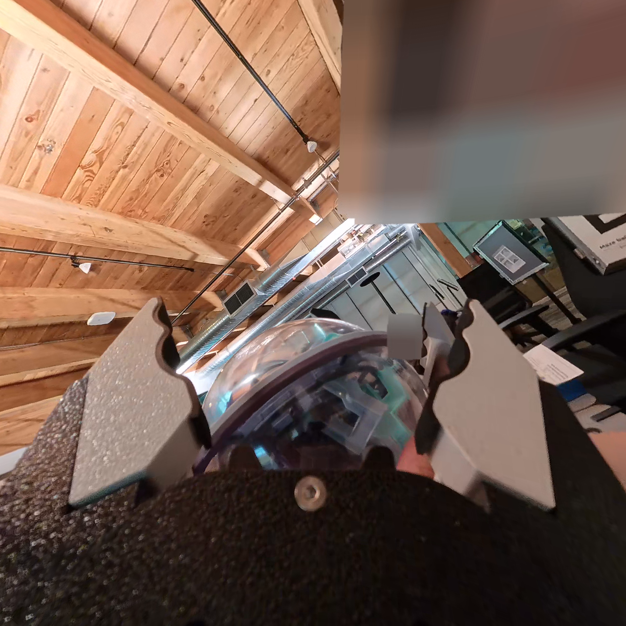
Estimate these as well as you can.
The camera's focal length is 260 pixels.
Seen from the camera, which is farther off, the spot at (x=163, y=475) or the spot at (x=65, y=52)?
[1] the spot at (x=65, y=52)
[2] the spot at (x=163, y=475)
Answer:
1
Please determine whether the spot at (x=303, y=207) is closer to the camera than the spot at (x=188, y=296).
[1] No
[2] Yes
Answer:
2
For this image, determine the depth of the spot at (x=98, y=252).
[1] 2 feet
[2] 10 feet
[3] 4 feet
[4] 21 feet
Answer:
2
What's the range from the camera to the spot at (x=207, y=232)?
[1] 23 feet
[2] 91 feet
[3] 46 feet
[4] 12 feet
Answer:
4
